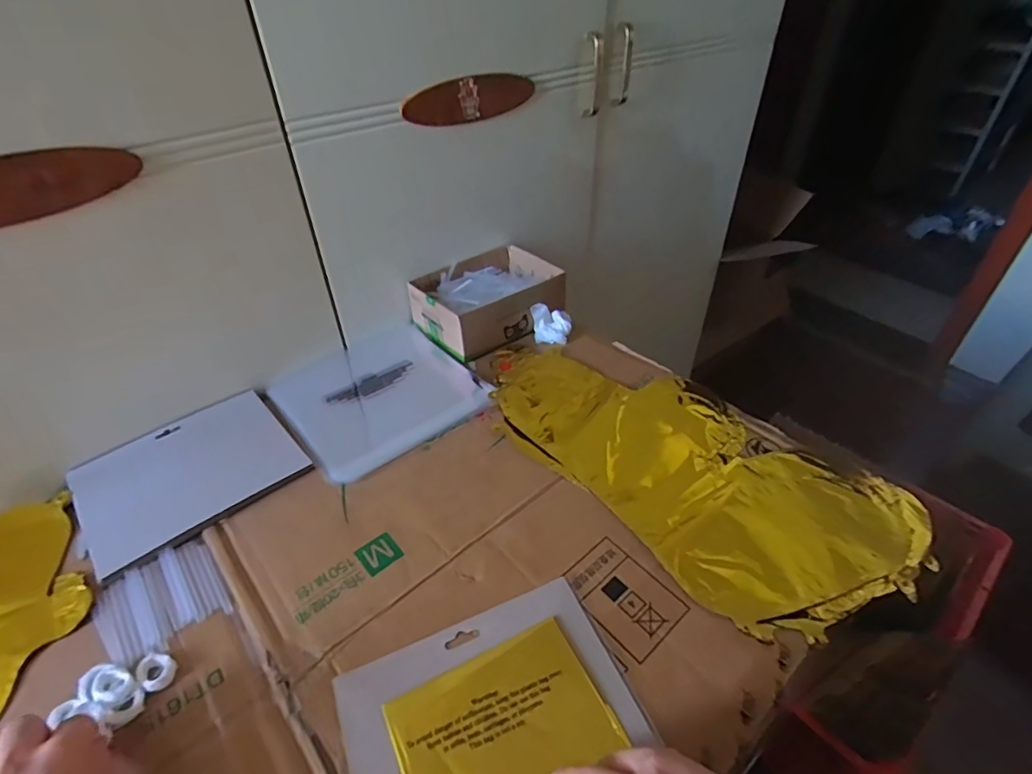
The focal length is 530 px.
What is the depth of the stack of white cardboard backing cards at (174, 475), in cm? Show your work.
Edges: (80, 532), (281, 422)
True span ≈ 23.0 cm
Apparent span = sqrt((281 - 80)^2 + (532 - 422)^2) = 229 px
Depth = focal length * true span / apparent span = 530 * 23.0 / 229 = 53.2 cm
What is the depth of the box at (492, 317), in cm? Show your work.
Edges: (418, 329), (564, 271)
True span ≈ 22.2 cm
Apparent span = sqrt((564 - 418)^2 + (329 - 271)^2) = 157 px
Depth = focal length * true span / apparent span = 530 * 22.2 / 157 = 74.9 cm
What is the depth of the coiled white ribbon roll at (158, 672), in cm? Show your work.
Edges: (134, 671), (176, 671)
True span ≈ 3.1 cm
Apparent span = 176 - 134 = 42 px
Depth = focal length * true span / apparent span = 530 * 3.1 / 42 = 39.1 cm
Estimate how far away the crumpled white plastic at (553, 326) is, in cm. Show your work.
Edges: (533, 324), (572, 324)
True span ≈ 5.1 cm
Apparent span = 572 - 533 = 39 px
Depth = focal length * true span / apparent span = 530 * 5.1 / 39 = 69.3 cm
